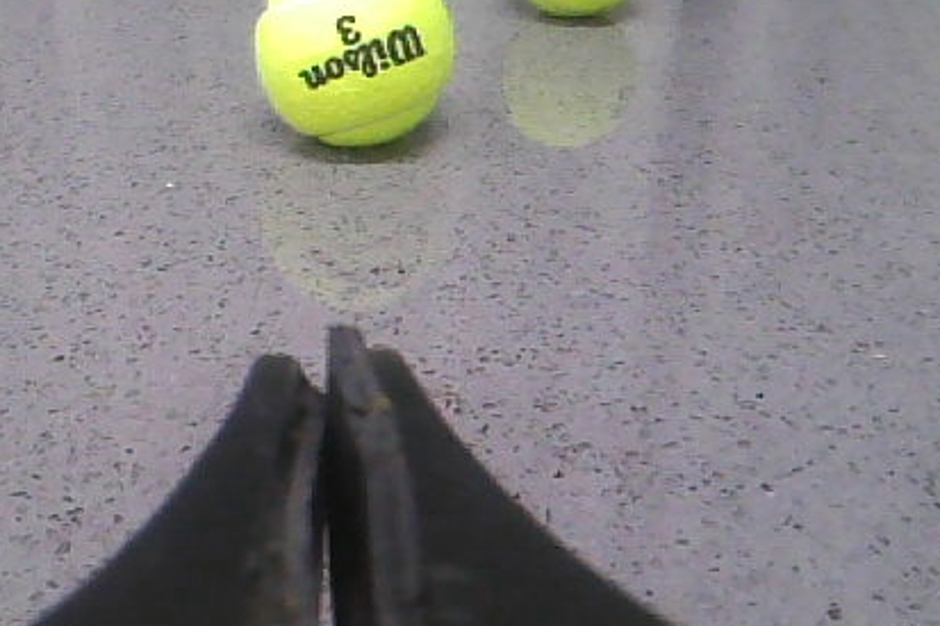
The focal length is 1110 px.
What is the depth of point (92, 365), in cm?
27.2
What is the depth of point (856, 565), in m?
0.209
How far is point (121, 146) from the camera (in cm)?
39.5
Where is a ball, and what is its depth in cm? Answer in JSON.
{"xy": [356, 30], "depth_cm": 35.7}
